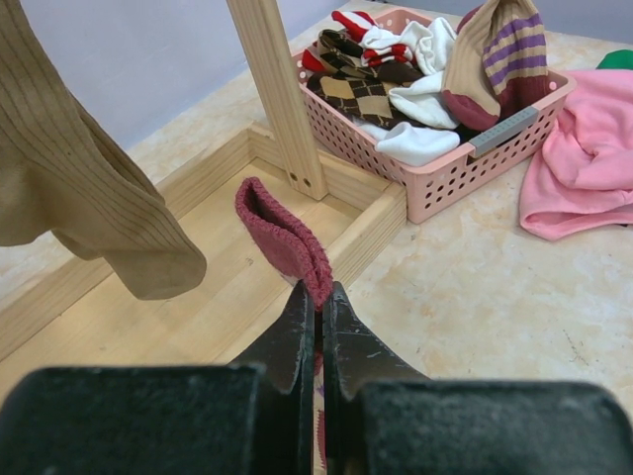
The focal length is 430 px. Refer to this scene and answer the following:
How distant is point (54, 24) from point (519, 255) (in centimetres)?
59.5

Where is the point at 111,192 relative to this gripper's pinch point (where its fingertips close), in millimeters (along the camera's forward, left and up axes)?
(69, 106, 42)

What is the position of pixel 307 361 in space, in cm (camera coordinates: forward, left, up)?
(8.7, 0.2, -2.5)

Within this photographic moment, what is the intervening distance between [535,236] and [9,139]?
41.3cm

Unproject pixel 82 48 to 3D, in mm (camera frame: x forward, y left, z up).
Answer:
(553, 304, 245)

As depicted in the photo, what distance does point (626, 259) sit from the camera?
374 mm

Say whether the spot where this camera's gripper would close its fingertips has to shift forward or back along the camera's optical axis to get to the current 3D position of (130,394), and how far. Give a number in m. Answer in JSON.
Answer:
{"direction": "back", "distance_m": 0.116}

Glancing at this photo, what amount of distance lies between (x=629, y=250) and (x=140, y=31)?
0.645 meters

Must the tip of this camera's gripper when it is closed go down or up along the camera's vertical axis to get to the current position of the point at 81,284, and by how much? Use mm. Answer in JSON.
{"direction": "down", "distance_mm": 30}

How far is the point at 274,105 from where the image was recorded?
1.353 ft

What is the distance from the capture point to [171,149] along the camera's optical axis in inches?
24.11

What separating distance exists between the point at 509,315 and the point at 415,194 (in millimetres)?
135

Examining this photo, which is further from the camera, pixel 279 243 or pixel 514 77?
pixel 514 77

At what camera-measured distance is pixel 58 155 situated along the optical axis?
202 mm

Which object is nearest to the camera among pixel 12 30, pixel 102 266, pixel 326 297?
pixel 326 297

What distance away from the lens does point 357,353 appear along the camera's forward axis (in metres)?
0.087

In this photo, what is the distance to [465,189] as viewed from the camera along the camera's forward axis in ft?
1.452

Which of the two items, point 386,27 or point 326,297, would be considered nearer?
point 326,297

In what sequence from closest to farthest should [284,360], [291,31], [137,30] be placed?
[284,360] → [137,30] → [291,31]

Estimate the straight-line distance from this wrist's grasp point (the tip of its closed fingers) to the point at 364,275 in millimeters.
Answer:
269

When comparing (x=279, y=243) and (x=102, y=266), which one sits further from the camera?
(x=102, y=266)

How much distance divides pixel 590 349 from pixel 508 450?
37.0 cm

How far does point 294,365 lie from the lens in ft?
0.261

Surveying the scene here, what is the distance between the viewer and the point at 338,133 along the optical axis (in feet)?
1.590

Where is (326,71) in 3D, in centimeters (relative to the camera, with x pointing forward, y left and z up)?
(51.6, -1.3, 20.1)

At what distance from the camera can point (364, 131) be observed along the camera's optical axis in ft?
1.415

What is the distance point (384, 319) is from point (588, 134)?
0.294m
